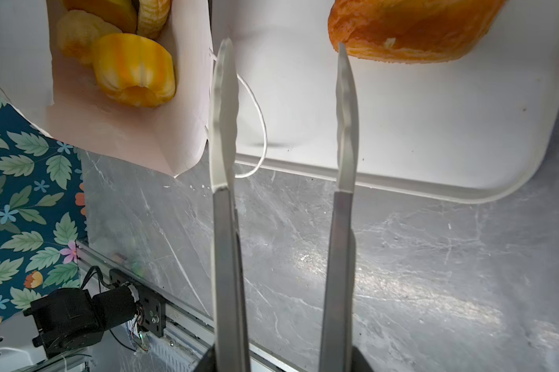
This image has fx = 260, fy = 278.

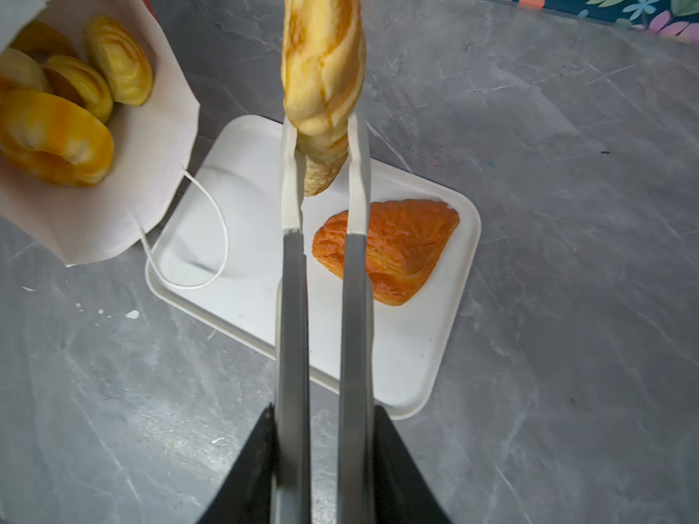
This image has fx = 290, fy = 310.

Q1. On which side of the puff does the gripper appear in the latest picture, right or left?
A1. right

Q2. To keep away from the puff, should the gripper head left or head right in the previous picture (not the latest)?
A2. left

